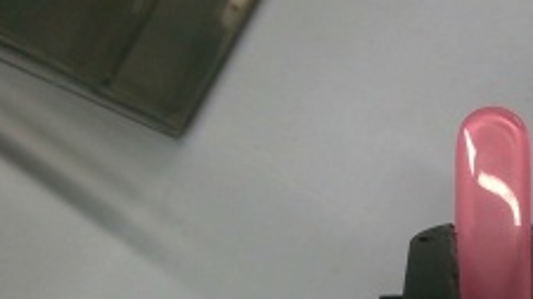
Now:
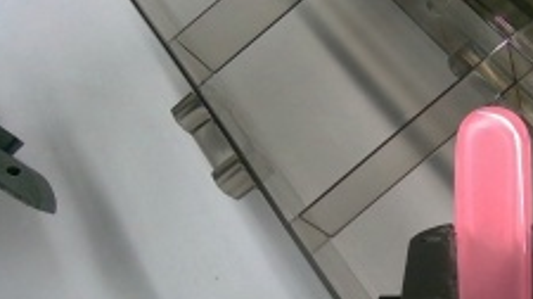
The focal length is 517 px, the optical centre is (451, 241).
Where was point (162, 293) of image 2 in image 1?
out of view
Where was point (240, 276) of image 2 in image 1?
out of view
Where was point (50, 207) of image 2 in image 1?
out of view
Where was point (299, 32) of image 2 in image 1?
out of view
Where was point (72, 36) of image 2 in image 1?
out of view
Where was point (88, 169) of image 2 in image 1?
out of view
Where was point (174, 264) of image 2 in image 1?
out of view
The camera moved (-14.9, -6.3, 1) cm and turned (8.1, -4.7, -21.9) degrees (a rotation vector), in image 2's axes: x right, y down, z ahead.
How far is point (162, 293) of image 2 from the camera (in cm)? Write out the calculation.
In image 1: out of view, so can't triangulate
Depth by eye ≈ 21.7 cm
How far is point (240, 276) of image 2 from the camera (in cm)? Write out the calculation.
In image 1: out of view, so can't triangulate
Depth by eye ≈ 21.2 cm
